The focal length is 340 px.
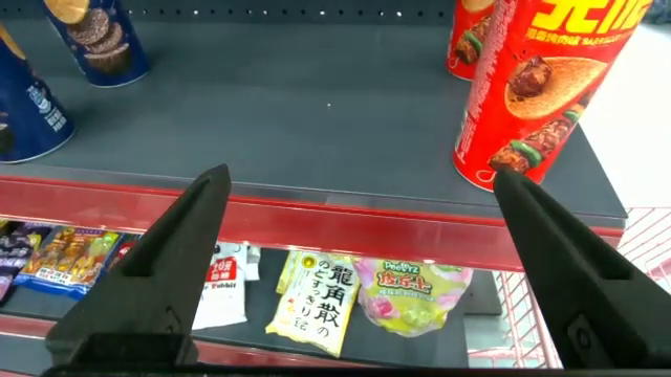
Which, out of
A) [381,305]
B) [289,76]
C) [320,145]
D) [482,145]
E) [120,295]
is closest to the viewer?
[120,295]

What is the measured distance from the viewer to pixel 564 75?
0.556 ft

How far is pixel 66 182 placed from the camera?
0.878ft

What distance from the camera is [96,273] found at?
648mm

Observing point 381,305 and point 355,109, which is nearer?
point 355,109

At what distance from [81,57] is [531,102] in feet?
1.277

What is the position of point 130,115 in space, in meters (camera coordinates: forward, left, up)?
(0.323, 0.191, 0.071)

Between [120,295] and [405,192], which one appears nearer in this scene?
[120,295]

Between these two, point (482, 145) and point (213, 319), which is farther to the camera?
point (213, 319)

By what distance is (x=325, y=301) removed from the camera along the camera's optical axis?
23.50 inches

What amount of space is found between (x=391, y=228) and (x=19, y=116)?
292 mm

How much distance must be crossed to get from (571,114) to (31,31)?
0.653 m

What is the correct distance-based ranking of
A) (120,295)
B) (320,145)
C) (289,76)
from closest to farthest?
1. (120,295)
2. (320,145)
3. (289,76)

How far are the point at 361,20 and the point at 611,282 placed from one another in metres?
0.432

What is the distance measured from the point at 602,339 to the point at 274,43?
0.421 meters

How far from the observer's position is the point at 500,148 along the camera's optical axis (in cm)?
21.2

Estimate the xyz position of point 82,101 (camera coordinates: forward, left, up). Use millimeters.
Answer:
(347, 253, 92)

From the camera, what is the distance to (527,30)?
0.163m

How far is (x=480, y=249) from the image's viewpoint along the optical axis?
23.5cm

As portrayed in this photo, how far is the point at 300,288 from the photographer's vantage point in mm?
610

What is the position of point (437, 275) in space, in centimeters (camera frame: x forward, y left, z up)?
(47.6, -14.4, -11.7)

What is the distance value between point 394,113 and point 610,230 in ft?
0.584

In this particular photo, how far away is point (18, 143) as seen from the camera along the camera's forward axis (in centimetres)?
27.1
